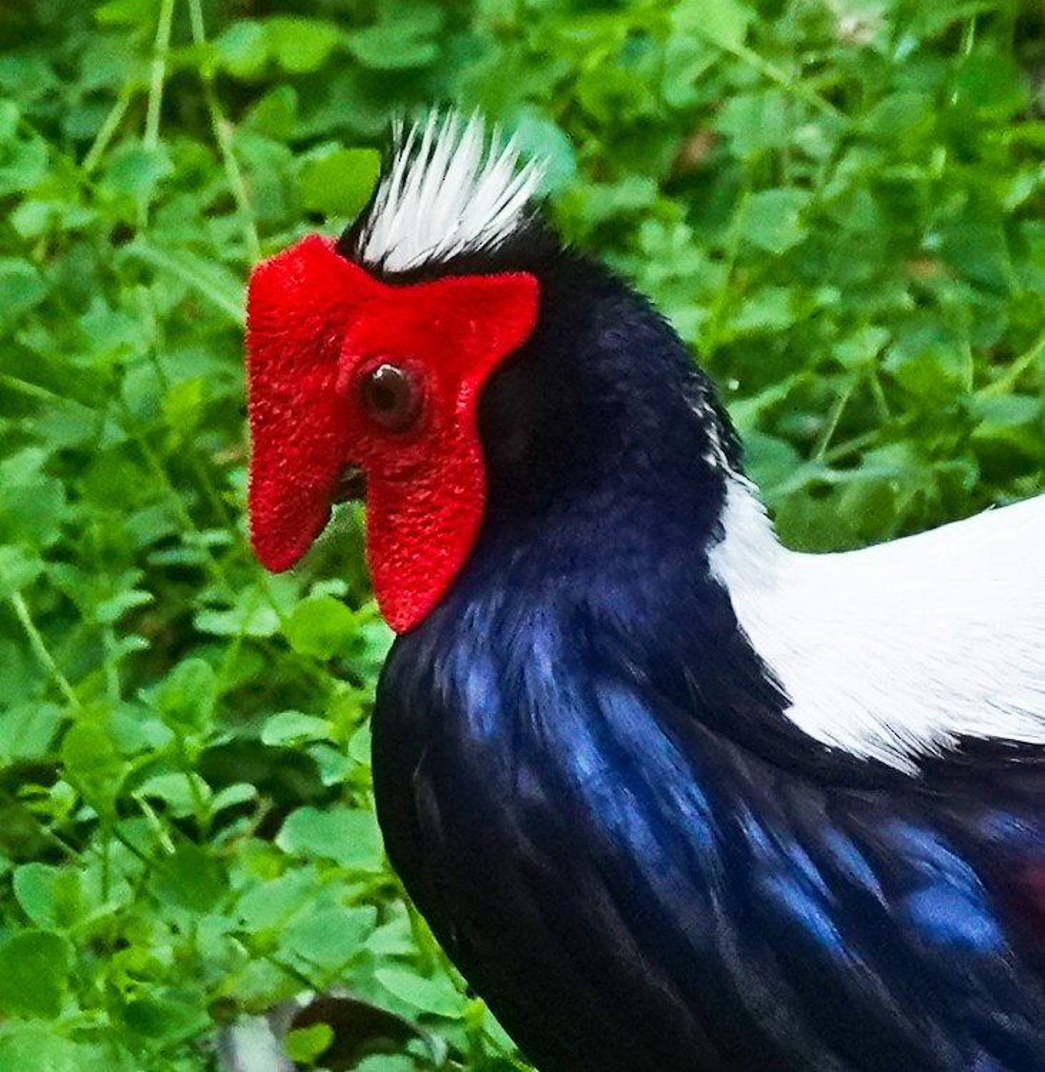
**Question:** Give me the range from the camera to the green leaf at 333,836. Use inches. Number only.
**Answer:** 21.7

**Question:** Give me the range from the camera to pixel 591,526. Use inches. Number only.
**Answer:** 17.4

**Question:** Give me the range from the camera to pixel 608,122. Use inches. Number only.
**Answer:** 32.1

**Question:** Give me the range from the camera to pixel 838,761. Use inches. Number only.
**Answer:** 17.0

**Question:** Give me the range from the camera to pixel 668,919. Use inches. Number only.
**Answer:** 16.6

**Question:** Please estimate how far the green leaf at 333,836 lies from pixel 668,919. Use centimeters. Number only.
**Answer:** 13.8

